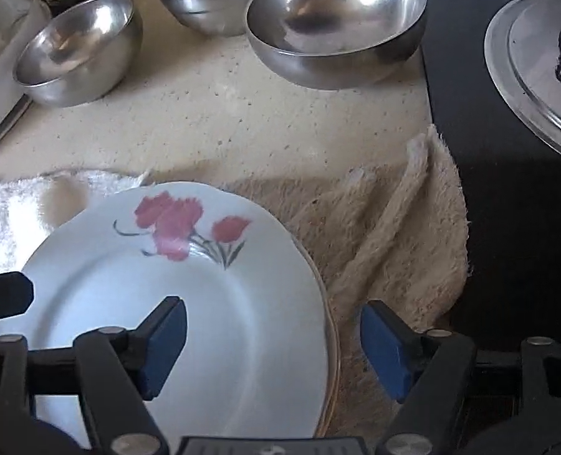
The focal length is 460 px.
Question: Depth of the beige towel at pixel (394, 229) from the viewer?
Answer: 21.3 centimetres

Question: Between point (278, 247) and the beige towel at pixel (394, 229), how far is it?
Answer: 5.7 centimetres

Question: Which of point (349, 131) and point (395, 327) is at the greater distance from the camera?
Answer: point (349, 131)

Question: point (368, 68) vs point (368, 283), which is further away
Answer: point (368, 68)

Question: nearer the camera? point (12, 115) or point (278, 247)
Answer: point (278, 247)

